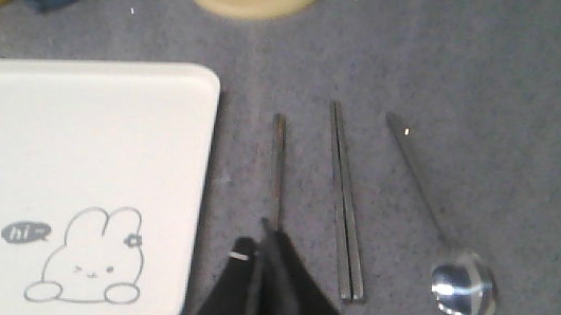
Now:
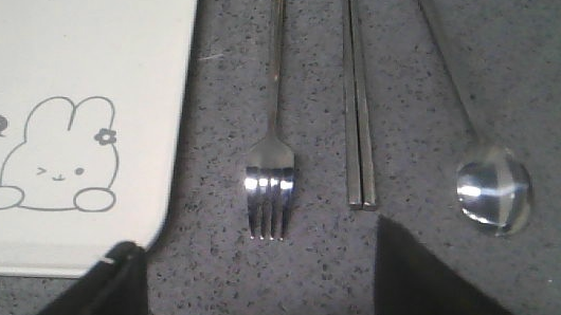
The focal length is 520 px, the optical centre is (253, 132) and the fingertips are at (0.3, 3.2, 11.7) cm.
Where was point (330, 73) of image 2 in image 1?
[323, 189]
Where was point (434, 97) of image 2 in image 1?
[410, 210]
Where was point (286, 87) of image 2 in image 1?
[285, 200]
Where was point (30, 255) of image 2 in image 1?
out of view
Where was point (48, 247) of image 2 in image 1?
out of view
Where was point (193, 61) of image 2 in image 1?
[208, 179]
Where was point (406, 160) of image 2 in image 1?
[389, 261]
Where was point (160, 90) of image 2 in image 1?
[180, 202]
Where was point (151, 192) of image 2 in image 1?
[171, 287]
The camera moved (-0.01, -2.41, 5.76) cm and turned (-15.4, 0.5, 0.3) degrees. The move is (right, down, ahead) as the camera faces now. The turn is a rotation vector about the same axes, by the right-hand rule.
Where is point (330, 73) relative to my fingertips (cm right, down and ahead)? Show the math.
In image 1: (323, 189)
Lens distortion: small
With the camera's turn undone = (323, 189) rotated by (15.4, -0.5, -0.3) degrees = (319, 48)
Shift in y = 48 − 73 = -25 px
Pixels from centre = 48 − 132 = -84 px
Depth = (focal length × move down − pixels from centre × move ahead) ÷ shift = (520 × (-2.41) − (-84) × 5.76) ÷ (-25) = (-1253.2 − (-483.84)) ÷ (-25) = -769.36 ÷ (-25) = 30.8 cm
Right of the camera = (x − centre x) × depth ÷ focal length = (330 − 253) × 30.8 ÷ 520 = 4.6 cm
Down from the camera = (y − centre y) × depth ÷ focal length = (73 − 132) × 30.8 ÷ 520 = -3.5 cm
From the fingertips = (right, down, depth) − fingertips = (4.6, -3.5, 30.8) − (0.3, 3.2, 11.7) = (4.3, -6.7, 19.1) cm
Would closing now pinch that exact spot? no
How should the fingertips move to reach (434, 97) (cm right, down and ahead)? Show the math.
In image 1: (410, 210)
Lens distortion: small
With the camera's turn undone = (410, 210) rotated by (15.4, -0.5, -0.3) degrees = (405, 69)
Shift in x = 405 − 434 = -29 px
Pixels from centre = 405 − 253 = 152 px
Depth = (focal length × move right − pixels from centre × move ahead) ÷ shift = (520 × (-0.01) − 152 × 5.76) ÷ (-29) = (-5.2 − 875.52) ÷ (-29) = -880.72 ÷ (-29) = 30.4 cm
Right of the camera = (x − centre x) × depth ÷ focal length = (434 − 253) × 30.4 ÷ 520 = 10.6 cm
Down from the camera = (y − centre y) × depth ÷ focal length = (97 − 132) × 30.4 ÷ 520 = -2.0 cm
From the fingertips = (right, down, depth) − fingertips = (10.6, -2.0, 30.4) − (0.3, 3.2, 11.7) = (10.3, -5.2, 18.7) cm
Would closing now pinch that exact spot? no
